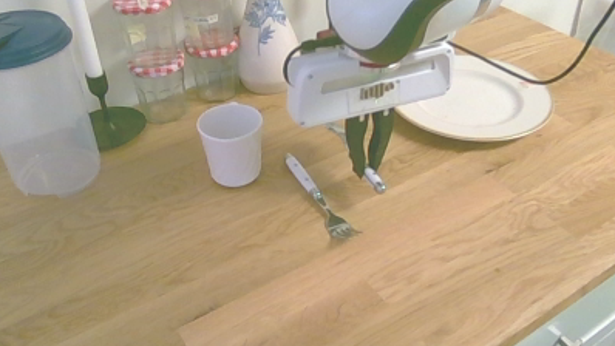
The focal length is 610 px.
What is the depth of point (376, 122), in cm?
71.5
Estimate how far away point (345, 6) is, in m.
0.48
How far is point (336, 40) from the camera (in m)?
0.64
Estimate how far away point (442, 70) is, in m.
0.70
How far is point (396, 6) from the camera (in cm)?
45.9
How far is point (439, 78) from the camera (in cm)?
70.4
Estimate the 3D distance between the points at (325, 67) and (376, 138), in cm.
13.2
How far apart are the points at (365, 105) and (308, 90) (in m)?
0.08
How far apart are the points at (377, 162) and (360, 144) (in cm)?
4.2
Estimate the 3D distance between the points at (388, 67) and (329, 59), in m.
0.07
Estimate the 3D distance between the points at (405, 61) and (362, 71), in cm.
5.1
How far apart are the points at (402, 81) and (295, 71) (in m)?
0.13
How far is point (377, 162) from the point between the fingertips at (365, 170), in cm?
2.3
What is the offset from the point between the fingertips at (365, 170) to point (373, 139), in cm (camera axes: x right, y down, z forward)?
0.7, -3.8, -3.0
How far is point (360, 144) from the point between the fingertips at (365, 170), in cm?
5.4
